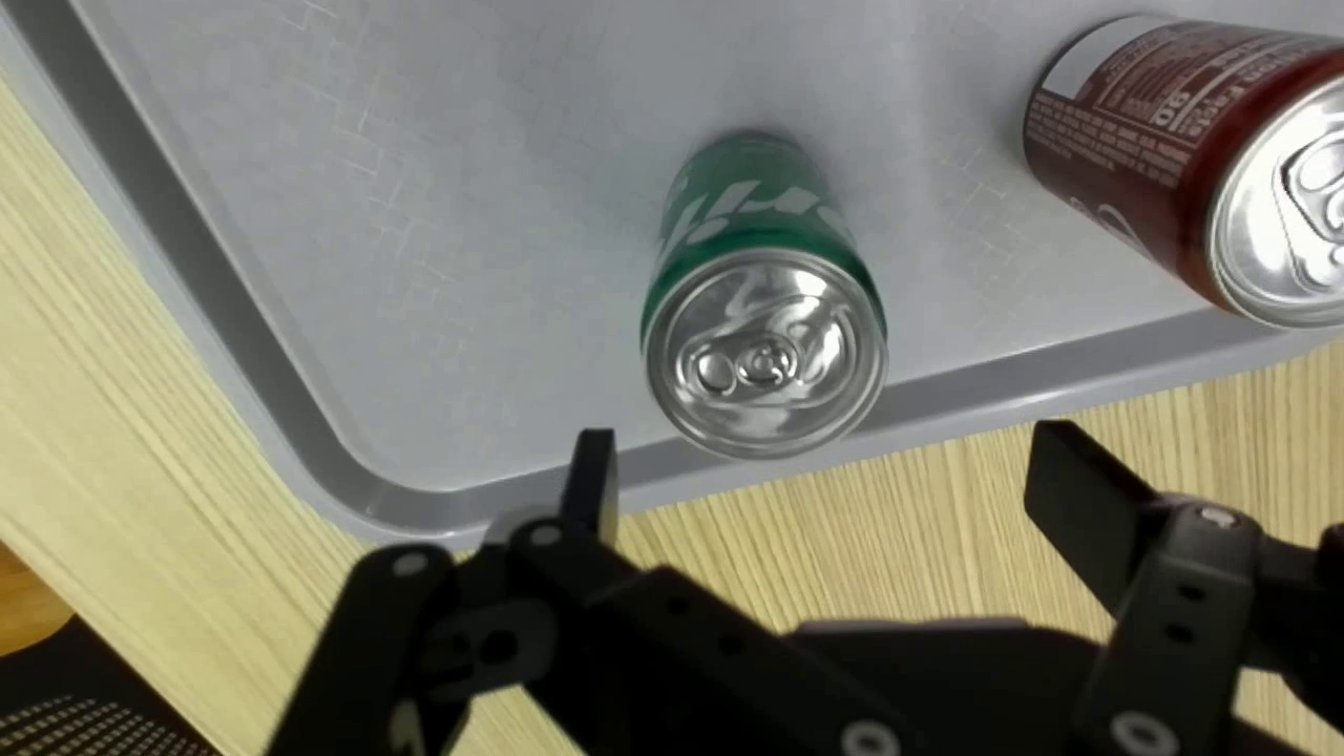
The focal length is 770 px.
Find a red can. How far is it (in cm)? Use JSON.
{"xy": [1182, 132], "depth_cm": 16.3}
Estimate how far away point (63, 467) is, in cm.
32.1
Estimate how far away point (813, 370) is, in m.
0.170
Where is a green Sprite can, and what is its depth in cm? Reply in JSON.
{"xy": [762, 327], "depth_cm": 16.5}
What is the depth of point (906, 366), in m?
0.287
